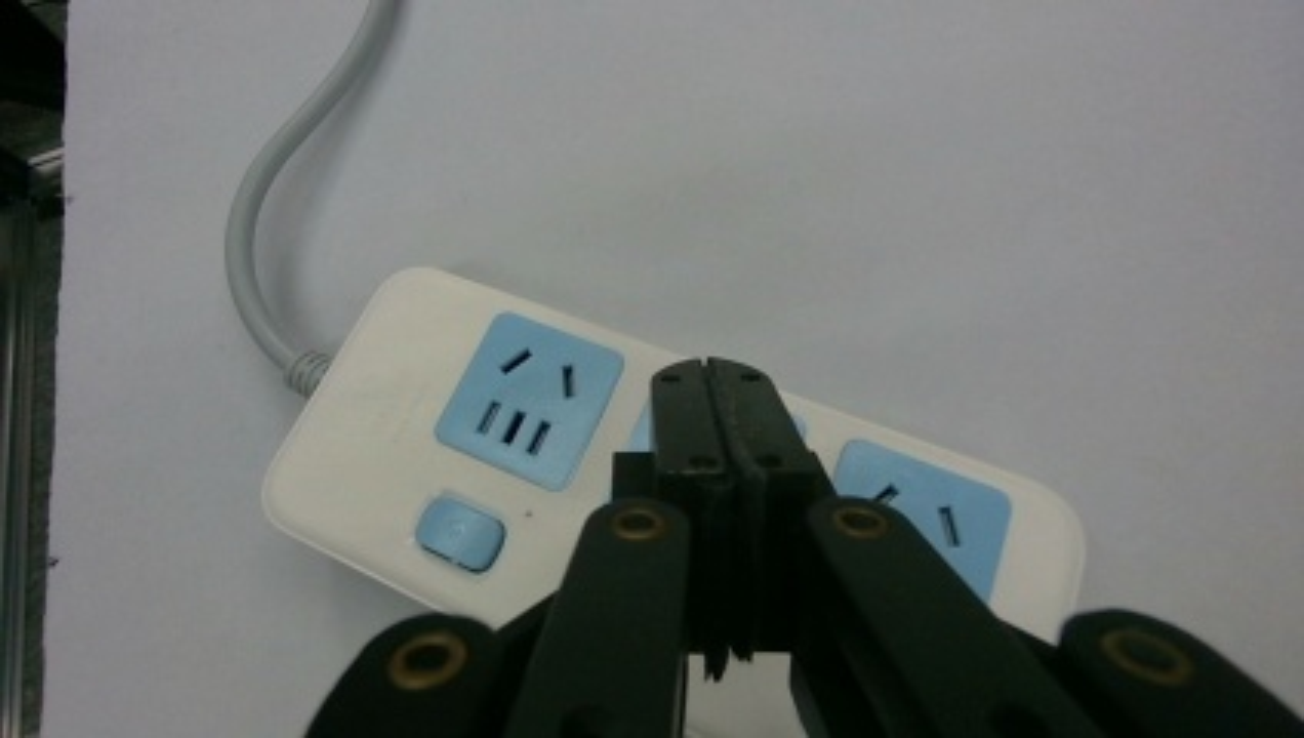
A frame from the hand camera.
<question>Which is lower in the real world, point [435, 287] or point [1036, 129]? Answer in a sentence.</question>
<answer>Point [1036, 129] is lower.</answer>
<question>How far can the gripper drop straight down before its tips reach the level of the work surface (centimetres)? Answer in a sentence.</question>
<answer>The tips are 5.9 cm up.</answer>
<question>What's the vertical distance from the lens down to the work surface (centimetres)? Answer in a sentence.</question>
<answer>The camera is at 16.6 cm.</answer>
